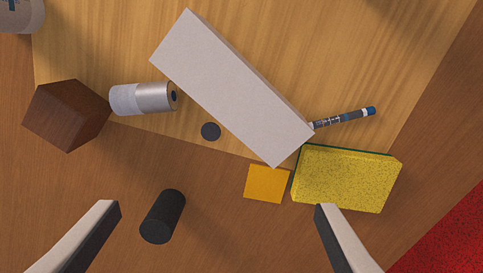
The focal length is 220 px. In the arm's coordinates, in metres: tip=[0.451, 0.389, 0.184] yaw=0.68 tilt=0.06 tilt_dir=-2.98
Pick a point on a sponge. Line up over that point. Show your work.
Sponge: pixel (343, 177)
Spot straight below the gripper: (234, 134)
Offset right in the image ≈ 0.122 m
Offset up in the image ≈ -0.062 m
Image right, in the arm's axes = (cos(yaw), sin(yaw)) = (cos(0.68), sin(0.68)) = (0.778, 0.629)
Image up, in the arm's axes = (-sin(yaw), cos(yaw)) = (-0.629, 0.778)
Move = offset right × image right + offset up × image up = 0.122 × (0.778, 0.629) + (-0.062) × (-0.629, 0.778) = (0.134, 0.029) m
Goal = tip + move = (0.451, 0.389) + (0.134, 0.029) = (0.585, 0.418) m
Distance to move = √(0.134² + 0.029²) = 0.137 m
Lined up before moving (within 0.02 m)? 0.137 ≥ 0.02, so no
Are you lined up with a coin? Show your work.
Coin: pixel (211, 131)
Spot straight below the gripper: (234, 134)
Offset right in the image ≈ -0.032 m
Offset up in the image ≈ -0.020 m
Image right, in the arm's axes = (cos(yaw), sin(yaw)) = (cos(0.68), sin(0.68)) = (0.778, 0.629)
Image up, in the arm's axes = (-sin(yaw), cos(yaw)) = (-0.629, 0.778)
Move = offset right × image right + offset up × image up = -0.032 × (0.778, 0.629) + (-0.020) × (-0.629, 0.778) = (-0.012, -0.036) m
Goal = tip + move = (0.451, 0.389) + (-0.012, -0.036) = (0.439, 0.353) m
Distance to move = √((-0.012)² + (-0.036)²) = 0.038 m
Lined up (within 0.02 m)? 0.038 ≥ 0.02, so no
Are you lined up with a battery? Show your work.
Battery: pixel (144, 98)
Spot straight below the gripper: (234, 134)
Offset right in the image ≈ -0.092 m
Offset up in the image ≈ 0.025 m
Image right, in the arm's axes = (cos(yaw), sin(yaw)) = (cos(0.68), sin(0.68)) = (0.778, 0.629)
Image up, in the arm's axes = (-sin(yaw), cos(yaw)) = (-0.629, 0.778)
Move = offset right × image right + offset up × image up = -0.092 × (0.778, 0.629) + 0.025 × (-0.629, 0.778) = (-0.087, -0.038) m
Goal = tip + move = (0.451, 0.389) + (-0.087, -0.038) = (0.364, 0.351) m
Distance to move = √((-0.087)² + (-0.038)²) = 0.095 m
Lined up (within 0.02 m)? 0.095 ≥ 0.02, so no
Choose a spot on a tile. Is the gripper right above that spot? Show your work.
Tile: pixel (266, 183)
Spot straight below the gripper: (234, 134)
Offset right in the image ≈ 0.038 m
Offset up in the image ≈ -0.088 m
Image right, in the arm's axes = (cos(yaw), sin(yaw)) = (cos(0.68), sin(0.68)) = (0.778, 0.629)
Image up, in the arm's axes = (-sin(yaw), cos(yaw)) = (-0.629, 0.778)
Move = offset right × image right + offset up × image up = 0.038 × (0.778, 0.629) + (-0.088) × (-0.629, 0.778) = (0.085, -0.045) m
Goal = tip + move = (0.451, 0.389) + (0.085, -0.045) = (0.536, 0.344) m
Distance to move = √(0.085² + (-0.045)²) = 0.096 m
Lined up (within 0.02 m)? 0.096 ≥ 0.02, so no
